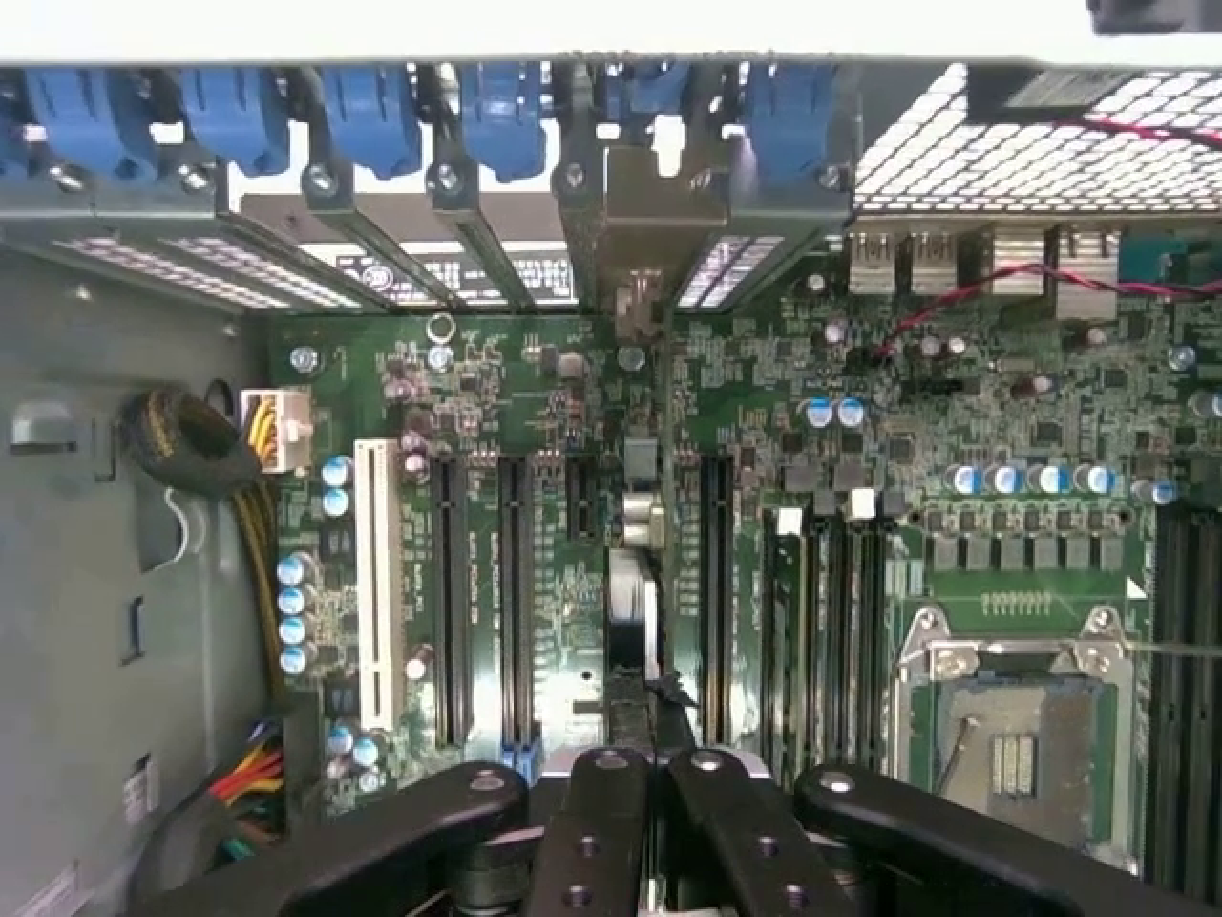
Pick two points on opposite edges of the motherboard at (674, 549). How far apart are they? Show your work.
True span ~ 27.2 cm
Edges: (282, 525), (1154, 580)
Apparent span = sqrt((1154 - 282)**2 + (580 - 525)**2) = 874 px
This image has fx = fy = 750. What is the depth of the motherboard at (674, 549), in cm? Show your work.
Distance from the camera = focal length * true span / apparent span = 750 * 27.2 / 874 = 23.3 cm
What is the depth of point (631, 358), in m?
0.229
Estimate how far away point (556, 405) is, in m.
0.230
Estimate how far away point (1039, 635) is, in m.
0.234
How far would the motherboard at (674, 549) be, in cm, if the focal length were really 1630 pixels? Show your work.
Distance from the camera = focal length * true span / apparent span = 1630 * 27.2 / 874 = 50.7 cm
